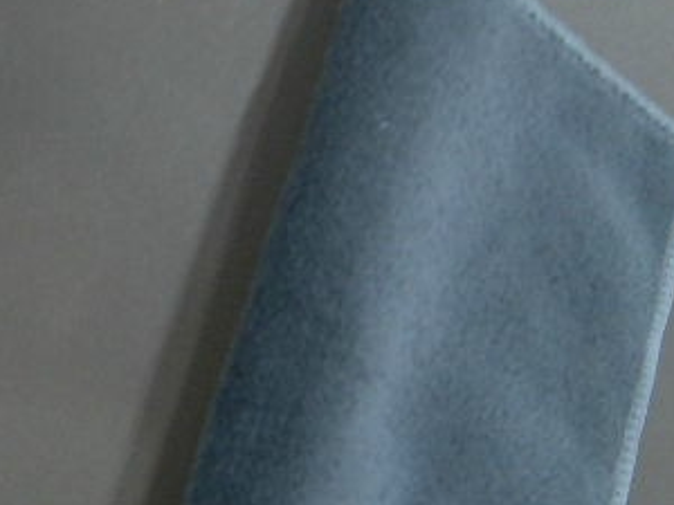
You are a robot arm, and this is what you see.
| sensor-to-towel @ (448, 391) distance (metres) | 0.238 |
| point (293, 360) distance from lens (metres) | 0.213 |
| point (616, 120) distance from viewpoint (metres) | 0.267 |
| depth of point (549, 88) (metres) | 0.253 |
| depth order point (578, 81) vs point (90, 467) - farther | point (578, 81) |
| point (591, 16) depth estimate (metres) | 0.269 |
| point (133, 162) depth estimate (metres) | 0.200 |
